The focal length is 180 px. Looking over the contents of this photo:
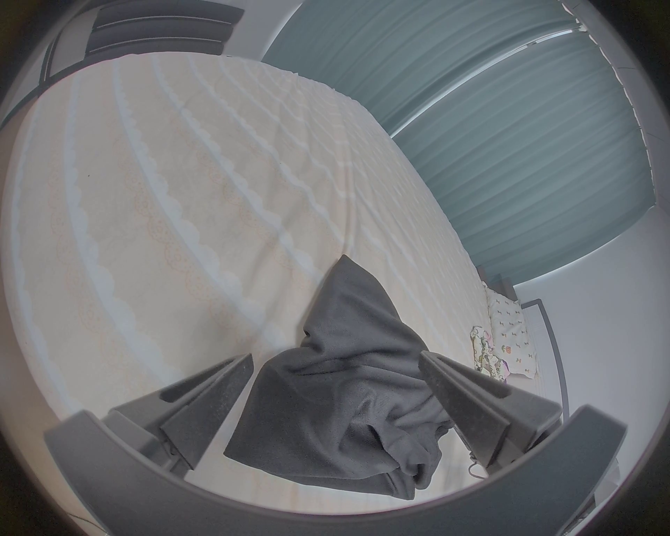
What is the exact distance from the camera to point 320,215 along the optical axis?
0.23 m

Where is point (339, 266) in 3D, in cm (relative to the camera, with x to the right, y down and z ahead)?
(0.5, -0.2, 19.6)

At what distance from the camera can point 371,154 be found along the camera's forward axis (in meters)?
0.49

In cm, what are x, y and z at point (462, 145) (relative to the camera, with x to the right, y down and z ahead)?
(93.9, -90.2, 99.6)

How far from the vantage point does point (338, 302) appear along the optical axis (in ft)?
0.53

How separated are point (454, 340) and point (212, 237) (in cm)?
53.6

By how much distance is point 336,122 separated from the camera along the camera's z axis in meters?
0.42

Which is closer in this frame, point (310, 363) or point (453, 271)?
point (310, 363)

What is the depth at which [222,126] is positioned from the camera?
17.6 centimetres

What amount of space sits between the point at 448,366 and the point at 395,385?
13.1 cm

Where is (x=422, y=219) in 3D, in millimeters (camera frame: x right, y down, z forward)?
(301, -167, 571)

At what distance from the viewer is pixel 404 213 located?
463 mm

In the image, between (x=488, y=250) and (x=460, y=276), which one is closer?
(x=460, y=276)

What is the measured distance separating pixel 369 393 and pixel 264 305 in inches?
4.76

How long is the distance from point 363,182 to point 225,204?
293 millimetres

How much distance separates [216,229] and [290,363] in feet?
0.41

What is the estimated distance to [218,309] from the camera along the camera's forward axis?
4.68 inches

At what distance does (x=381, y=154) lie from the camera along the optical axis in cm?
58.9

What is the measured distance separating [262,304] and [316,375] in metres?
0.07

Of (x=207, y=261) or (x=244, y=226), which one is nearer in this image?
(x=207, y=261)

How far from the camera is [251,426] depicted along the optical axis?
0.304 ft

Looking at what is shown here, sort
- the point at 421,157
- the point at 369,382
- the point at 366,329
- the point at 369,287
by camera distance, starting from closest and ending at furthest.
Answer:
the point at 369,382 → the point at 366,329 → the point at 369,287 → the point at 421,157

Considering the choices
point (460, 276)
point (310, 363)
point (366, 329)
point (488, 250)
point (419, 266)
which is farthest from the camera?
point (488, 250)
